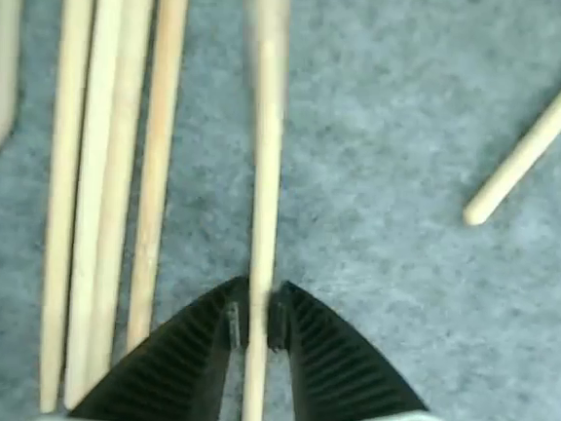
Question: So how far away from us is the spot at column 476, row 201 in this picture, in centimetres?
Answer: Somewhere near 11.4cm.

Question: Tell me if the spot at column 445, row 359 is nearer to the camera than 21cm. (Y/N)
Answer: Y

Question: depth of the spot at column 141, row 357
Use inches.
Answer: I'd say 3.7in.

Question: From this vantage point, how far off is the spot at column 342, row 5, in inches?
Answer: It's 4.0in away.

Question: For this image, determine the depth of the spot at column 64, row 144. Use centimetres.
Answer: 10.9cm from the camera.

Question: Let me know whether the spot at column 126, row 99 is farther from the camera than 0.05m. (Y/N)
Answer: Y

